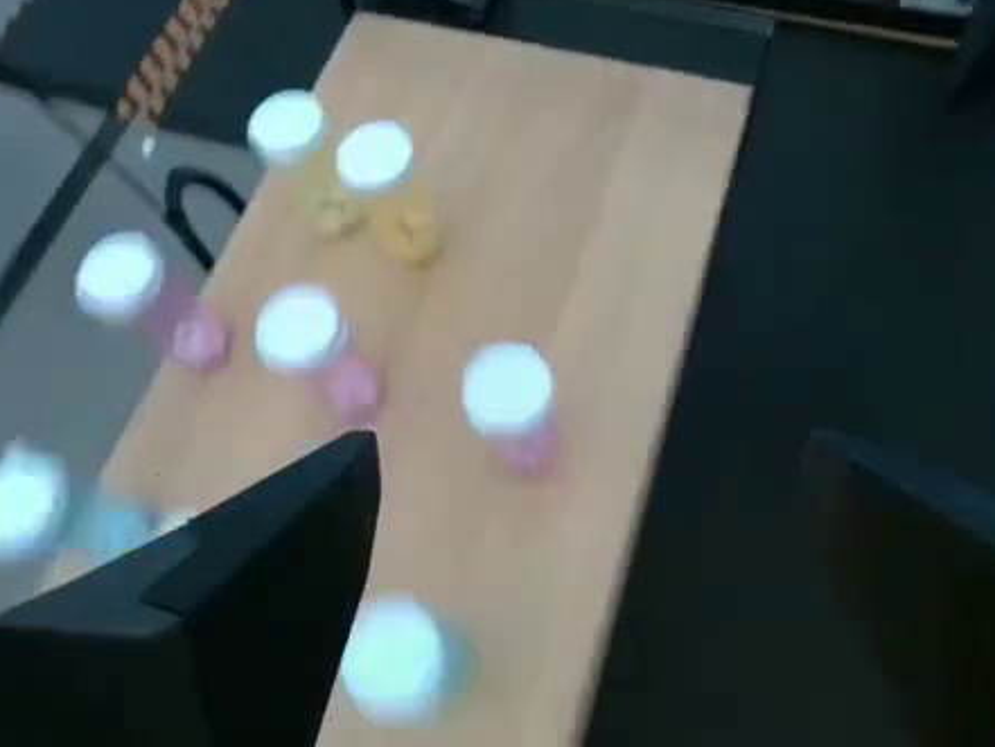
After a horizontal flip of the picture, which one should I tell a viewer is the leftmost, the white cap @ (122, 269) or the white-capped bottle @ (382, 186)?
A) the white-capped bottle
B) the white cap
A)
If the camera image were flipped horizontally, on which side of the white-capped bottle @ (382, 186) would the white cap @ (122, 269) appear, right or left?
A) right
B) left
A)
